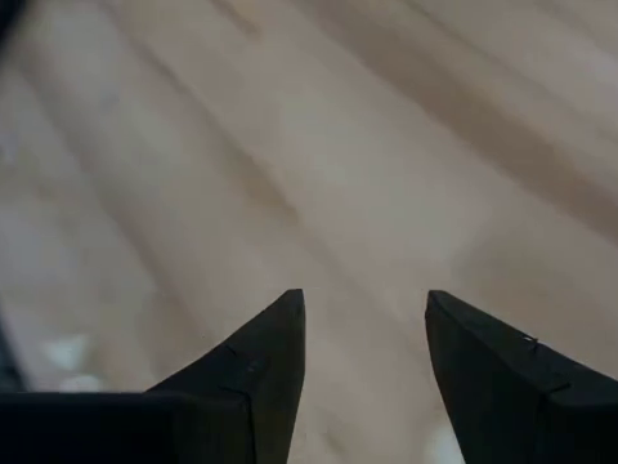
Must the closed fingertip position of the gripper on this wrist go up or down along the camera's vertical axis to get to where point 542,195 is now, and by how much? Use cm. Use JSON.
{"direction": "up", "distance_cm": 4.0}

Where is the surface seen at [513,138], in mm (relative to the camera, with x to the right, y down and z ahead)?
(123, -56, 245)

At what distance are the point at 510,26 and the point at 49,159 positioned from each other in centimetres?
46.3

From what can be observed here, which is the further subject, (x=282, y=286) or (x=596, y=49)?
(x=282, y=286)

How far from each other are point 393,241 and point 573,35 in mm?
161

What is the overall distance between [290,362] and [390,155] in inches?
8.67

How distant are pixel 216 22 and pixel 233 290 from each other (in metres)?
0.235

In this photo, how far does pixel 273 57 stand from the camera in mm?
339

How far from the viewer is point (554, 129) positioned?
235 mm

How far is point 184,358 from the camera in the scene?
345 millimetres

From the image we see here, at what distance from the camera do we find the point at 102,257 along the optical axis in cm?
40.8

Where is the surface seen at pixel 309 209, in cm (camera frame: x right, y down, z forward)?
(0.1, -1.6, 30.6)

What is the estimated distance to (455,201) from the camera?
0.257m

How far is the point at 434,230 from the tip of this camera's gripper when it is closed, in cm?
16.6

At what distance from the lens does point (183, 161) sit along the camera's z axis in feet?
1.222

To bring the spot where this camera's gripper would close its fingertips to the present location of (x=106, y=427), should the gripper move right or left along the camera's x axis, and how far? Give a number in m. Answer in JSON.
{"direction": "left", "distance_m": 0.034}

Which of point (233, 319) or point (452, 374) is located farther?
point (233, 319)

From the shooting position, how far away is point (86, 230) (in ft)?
1.389

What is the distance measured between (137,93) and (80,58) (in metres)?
0.111

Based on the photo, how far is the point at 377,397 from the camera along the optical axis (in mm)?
265

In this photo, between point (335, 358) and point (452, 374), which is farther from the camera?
point (335, 358)

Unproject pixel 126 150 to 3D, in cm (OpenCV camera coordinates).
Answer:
(-17.3, -7.8, 41.0)

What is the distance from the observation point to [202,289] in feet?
1.130

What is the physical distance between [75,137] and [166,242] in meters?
0.182

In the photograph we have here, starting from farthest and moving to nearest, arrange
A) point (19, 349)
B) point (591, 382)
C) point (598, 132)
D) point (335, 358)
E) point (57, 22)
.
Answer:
1. point (57, 22)
2. point (19, 349)
3. point (335, 358)
4. point (598, 132)
5. point (591, 382)

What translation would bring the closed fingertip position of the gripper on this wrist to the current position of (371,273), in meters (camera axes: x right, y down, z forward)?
(0.025, 0.008, 0.169)

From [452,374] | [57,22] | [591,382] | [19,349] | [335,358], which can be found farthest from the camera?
[57,22]
